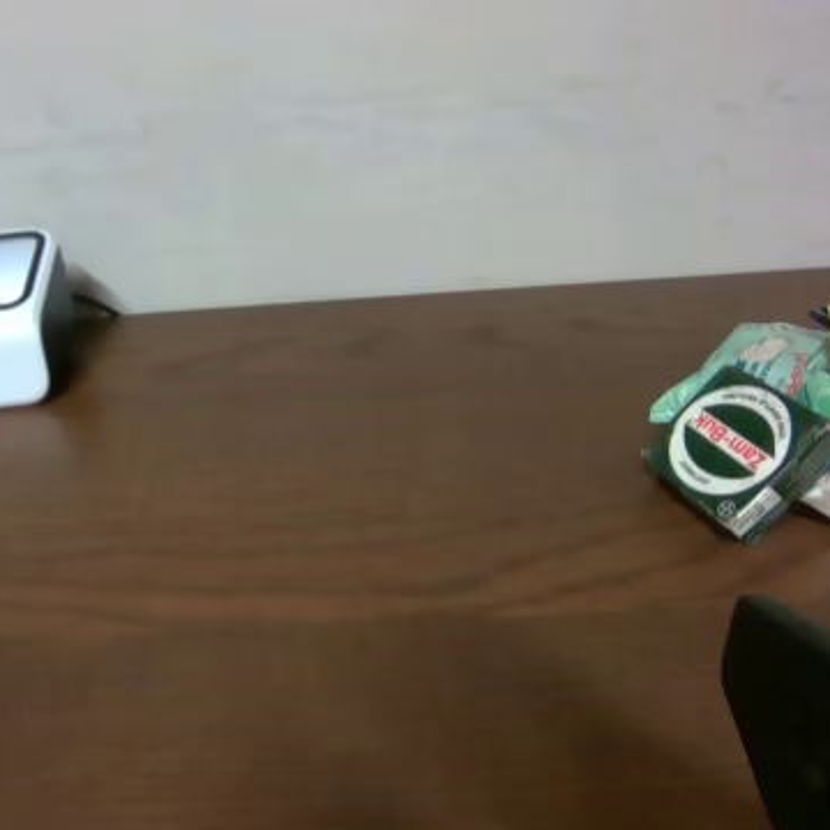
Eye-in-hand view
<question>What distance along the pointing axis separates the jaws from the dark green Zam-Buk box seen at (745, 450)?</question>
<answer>Around 9.0 inches to go.</answer>
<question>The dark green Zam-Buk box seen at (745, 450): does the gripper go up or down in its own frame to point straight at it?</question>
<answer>The gripper should go down.</answer>
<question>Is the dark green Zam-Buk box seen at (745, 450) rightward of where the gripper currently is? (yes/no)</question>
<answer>Yes</answer>
